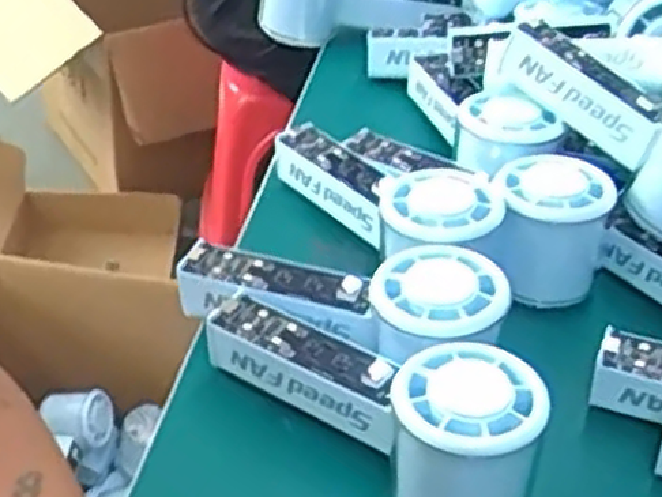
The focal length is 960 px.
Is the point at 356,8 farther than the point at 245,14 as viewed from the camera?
No

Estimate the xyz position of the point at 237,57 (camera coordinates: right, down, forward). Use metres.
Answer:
(-0.120, -0.245, 1.243)

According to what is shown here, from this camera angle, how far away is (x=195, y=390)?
0.438m

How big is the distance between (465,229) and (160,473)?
0.174 meters

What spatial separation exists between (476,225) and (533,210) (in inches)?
1.30

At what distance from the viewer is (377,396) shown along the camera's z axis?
384mm

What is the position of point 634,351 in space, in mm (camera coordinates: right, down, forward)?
(132, 45, 425)

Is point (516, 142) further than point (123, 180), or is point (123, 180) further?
point (123, 180)

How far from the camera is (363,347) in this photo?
1.352 ft

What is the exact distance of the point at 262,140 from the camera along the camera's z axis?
52.58 inches

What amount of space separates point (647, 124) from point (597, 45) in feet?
0.272

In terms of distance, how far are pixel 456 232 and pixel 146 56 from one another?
1.104 meters

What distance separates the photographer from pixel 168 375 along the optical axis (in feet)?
3.206

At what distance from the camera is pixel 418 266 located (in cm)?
42.0

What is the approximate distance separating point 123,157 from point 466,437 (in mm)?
1435

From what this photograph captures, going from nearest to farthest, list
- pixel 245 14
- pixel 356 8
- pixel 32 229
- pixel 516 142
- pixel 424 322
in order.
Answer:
pixel 424 322
pixel 516 142
pixel 356 8
pixel 245 14
pixel 32 229

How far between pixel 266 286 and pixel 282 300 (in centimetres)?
1.3

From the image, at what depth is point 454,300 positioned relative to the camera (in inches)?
15.71

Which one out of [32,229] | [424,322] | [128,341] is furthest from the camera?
[32,229]

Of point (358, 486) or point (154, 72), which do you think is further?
point (154, 72)

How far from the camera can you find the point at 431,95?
610mm

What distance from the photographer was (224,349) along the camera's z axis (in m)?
0.426

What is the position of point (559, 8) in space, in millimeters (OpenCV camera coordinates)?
(149, -156, 640)
